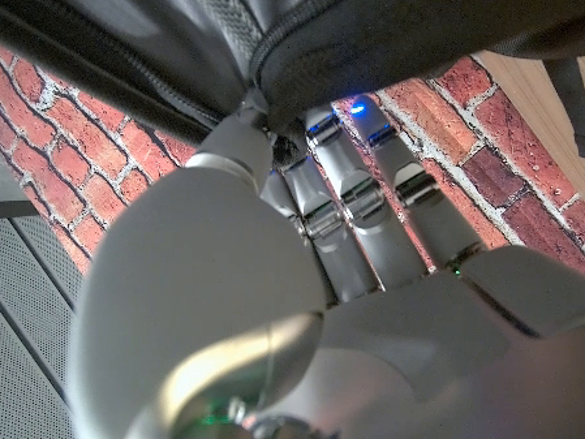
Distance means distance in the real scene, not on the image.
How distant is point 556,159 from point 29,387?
1603 mm

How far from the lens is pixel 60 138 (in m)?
0.65

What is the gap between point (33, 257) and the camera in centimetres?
139.9

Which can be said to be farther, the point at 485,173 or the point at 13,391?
the point at 13,391

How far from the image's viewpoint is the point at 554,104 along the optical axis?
325mm

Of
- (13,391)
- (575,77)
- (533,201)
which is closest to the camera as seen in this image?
(575,77)

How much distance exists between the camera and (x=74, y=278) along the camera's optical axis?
4.827 ft

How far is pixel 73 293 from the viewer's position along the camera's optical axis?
1422 millimetres

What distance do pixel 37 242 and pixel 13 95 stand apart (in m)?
1.02

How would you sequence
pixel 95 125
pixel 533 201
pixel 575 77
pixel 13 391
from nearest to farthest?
pixel 575 77 < pixel 533 201 < pixel 95 125 < pixel 13 391

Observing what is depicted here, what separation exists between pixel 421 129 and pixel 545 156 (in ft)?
0.63

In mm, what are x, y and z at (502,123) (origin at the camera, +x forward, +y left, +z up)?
(416, -329, 139)

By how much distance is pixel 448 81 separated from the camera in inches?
17.17

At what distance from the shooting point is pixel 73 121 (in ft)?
2.08

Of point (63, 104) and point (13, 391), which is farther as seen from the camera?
point (13, 391)

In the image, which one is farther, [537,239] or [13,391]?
[13,391]

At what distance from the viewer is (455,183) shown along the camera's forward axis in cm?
44.1

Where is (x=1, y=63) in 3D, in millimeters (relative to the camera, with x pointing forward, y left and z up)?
(668, 571, 286)

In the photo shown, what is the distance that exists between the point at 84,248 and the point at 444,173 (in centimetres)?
72.0

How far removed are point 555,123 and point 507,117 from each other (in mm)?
79

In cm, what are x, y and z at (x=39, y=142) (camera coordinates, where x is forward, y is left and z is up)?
(66.8, 50.6, 14.3)

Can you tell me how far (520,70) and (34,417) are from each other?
1574mm

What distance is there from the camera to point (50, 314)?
4.288 feet
